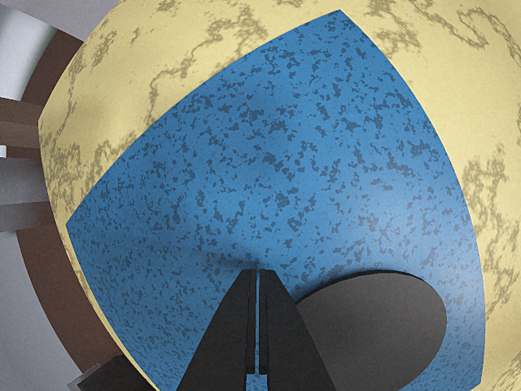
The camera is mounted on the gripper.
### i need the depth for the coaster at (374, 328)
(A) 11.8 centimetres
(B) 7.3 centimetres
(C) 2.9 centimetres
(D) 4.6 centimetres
B

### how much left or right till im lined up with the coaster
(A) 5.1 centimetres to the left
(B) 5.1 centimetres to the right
B

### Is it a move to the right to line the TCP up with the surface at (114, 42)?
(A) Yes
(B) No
B

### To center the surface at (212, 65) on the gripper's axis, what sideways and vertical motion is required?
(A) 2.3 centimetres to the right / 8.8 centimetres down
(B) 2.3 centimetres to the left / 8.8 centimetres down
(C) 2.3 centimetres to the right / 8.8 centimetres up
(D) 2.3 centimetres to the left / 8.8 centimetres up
D

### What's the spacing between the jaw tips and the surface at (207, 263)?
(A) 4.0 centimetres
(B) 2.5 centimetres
B

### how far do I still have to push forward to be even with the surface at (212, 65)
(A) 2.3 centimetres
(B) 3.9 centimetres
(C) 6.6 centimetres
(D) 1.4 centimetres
B

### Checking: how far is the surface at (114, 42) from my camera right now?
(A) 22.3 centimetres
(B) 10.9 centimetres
B

